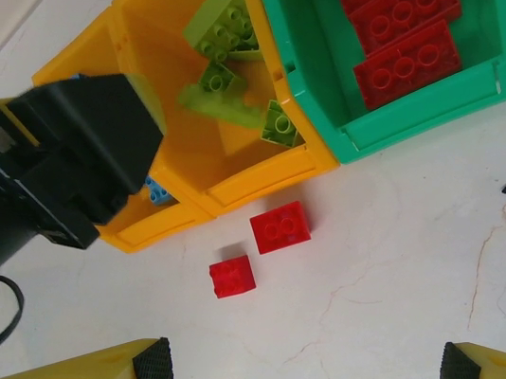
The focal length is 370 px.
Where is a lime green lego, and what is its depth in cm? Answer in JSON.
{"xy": [218, 105], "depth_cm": 30.4}
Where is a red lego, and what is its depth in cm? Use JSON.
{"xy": [426, 58], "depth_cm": 23.8}
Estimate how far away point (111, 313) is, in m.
0.439
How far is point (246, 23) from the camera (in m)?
0.280
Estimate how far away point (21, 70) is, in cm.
48.3
